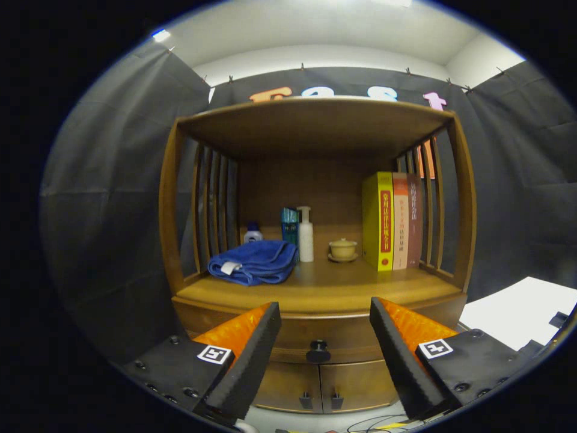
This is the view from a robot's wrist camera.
(1) Farther one, the saucer seen at 343,260 or the folded blue towel seen at 252,263?
Solution: The saucer
(2) In three-dimensional space, how far apart are the blue cap seen at 252,233 and the wooden cabinet seen at 318,288?
Solution: 31.1 cm
(3) distance from camera to the blue cap seen at 252,233?
Solution: 59.0 cm
(4) Please report the distance between the lens and the drawer seen at 316,333.
Solution: 24.6 cm
(5) Depth estimate for the wooden cabinet seen at 318,288, please.
Solution: 34.3 cm
(6) What's the 3D distance the drawer seen at 316,333 to the white pump bottle seen at 306,235?
Solution: 35.0 cm
(7) How far away does the white pump bottle seen at 306,235 sit from the point where this was shot?
Solution: 56.7 cm
